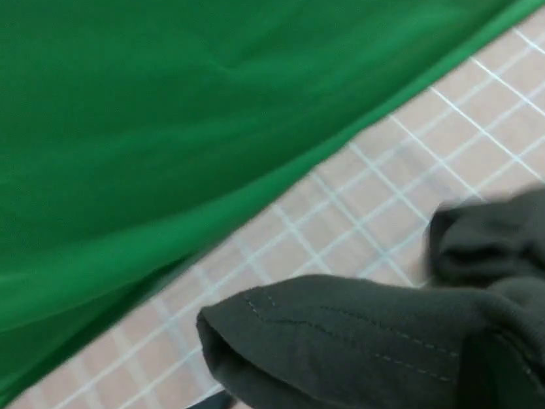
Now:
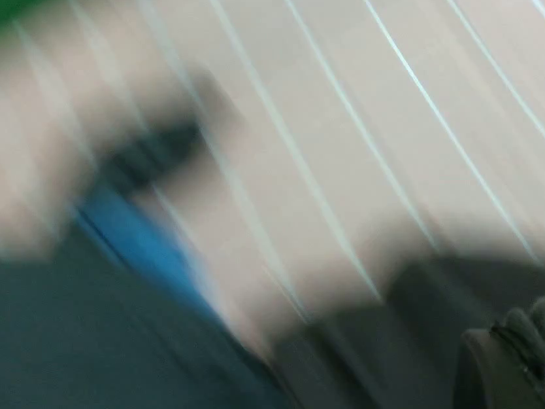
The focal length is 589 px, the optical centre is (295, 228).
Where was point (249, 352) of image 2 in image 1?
out of view
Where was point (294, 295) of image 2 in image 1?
out of view
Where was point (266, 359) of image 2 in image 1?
out of view
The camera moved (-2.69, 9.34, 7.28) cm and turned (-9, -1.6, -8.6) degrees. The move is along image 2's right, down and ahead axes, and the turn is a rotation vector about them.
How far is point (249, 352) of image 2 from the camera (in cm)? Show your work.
In image 1: out of view, so can't triangulate
Estimated depth ~ 40.2 cm
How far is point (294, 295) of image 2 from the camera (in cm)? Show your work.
In image 1: out of view, so can't triangulate
Estimated depth ~ 41.1 cm
